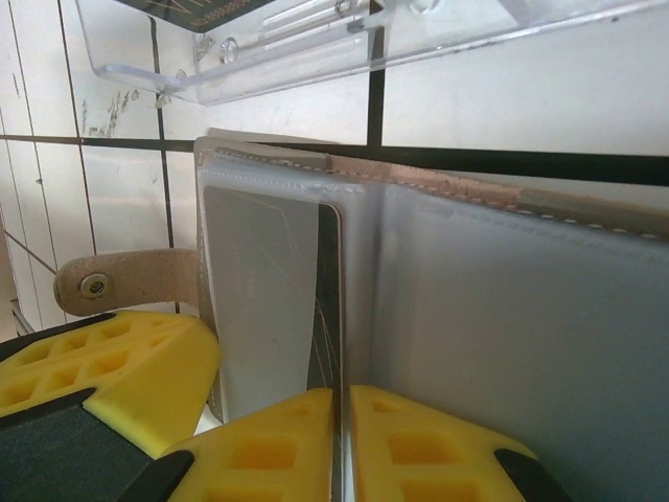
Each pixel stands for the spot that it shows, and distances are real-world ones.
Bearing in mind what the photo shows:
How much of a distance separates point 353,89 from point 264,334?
0.065 m

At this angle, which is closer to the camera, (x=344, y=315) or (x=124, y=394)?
(x=344, y=315)

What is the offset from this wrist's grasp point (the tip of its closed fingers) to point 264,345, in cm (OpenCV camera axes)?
(-2.1, -1.0, 1.9)

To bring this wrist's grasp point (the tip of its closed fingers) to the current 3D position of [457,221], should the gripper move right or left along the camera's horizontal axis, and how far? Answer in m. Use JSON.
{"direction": "right", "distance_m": 0.018}

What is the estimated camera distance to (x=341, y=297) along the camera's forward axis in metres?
0.086

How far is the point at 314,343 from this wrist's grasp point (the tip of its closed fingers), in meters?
0.016

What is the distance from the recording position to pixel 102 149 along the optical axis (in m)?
0.196

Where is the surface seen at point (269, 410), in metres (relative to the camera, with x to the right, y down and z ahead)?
(-0.012, 0.029, 0.078)

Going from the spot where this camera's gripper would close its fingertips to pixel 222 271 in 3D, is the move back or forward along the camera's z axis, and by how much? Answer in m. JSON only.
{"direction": "forward", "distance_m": 0.028}

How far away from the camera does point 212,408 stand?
153mm

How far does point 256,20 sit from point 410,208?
67mm

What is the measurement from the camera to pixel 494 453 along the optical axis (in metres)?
0.062

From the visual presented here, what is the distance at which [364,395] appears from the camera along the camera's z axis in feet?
0.272

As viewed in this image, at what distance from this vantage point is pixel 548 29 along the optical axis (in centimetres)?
6.0

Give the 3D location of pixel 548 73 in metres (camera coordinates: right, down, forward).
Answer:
(0.032, -0.027, 0.061)

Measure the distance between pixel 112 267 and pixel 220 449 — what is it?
0.100 metres

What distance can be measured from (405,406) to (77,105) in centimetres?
22.2

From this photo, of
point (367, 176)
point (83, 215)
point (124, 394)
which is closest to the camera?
point (367, 176)

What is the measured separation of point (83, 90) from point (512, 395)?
0.745ft

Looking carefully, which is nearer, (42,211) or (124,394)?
(124,394)

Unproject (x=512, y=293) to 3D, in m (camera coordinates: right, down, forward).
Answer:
(0.027, 0.006, 0.063)

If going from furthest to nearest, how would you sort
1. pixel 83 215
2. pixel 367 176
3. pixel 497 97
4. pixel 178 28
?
1. pixel 83 215
2. pixel 178 28
3. pixel 367 176
4. pixel 497 97

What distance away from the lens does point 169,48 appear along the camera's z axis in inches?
5.34

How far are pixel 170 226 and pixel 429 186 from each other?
4.55 inches

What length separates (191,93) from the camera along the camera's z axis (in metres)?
0.131

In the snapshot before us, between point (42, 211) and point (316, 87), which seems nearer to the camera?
point (316, 87)

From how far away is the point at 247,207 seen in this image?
0.104 m
